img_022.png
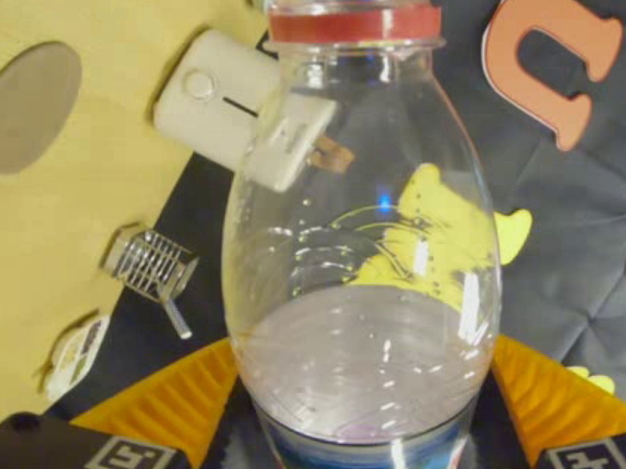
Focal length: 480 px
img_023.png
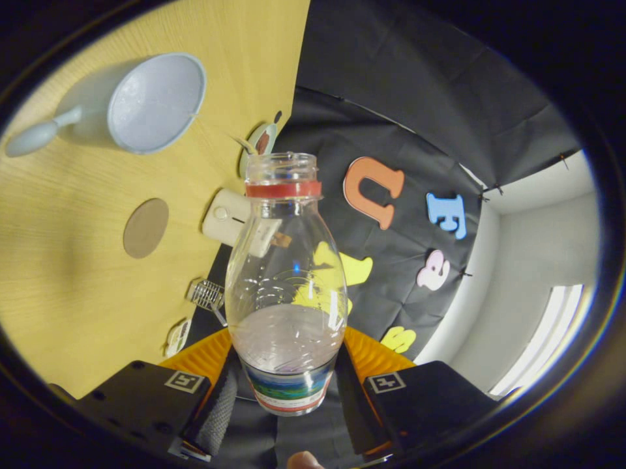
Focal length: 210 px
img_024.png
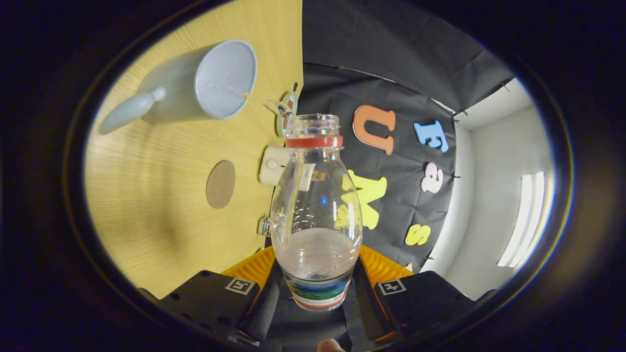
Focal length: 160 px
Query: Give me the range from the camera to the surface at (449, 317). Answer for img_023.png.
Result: 49.3 inches
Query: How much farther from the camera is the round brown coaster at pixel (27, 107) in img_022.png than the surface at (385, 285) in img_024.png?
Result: 10.1 inches
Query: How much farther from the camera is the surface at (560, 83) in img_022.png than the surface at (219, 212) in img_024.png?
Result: 19.8 inches
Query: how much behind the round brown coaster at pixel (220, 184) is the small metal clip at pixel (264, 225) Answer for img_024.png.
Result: 11.6 inches
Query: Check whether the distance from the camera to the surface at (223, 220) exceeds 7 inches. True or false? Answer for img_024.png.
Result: true
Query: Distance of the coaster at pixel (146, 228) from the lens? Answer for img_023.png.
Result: 11.5 inches
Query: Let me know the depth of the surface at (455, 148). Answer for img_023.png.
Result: 37.2 inches
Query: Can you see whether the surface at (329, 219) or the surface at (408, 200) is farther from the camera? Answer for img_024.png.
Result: the surface at (408, 200)
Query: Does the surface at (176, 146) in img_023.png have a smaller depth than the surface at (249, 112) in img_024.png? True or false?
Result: true
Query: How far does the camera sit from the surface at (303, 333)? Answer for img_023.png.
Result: 3.5 inches
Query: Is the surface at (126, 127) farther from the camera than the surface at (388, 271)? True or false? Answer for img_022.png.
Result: true
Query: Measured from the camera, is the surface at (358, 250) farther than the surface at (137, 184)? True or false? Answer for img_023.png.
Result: true
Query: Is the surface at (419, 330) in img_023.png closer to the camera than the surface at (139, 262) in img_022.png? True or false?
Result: false
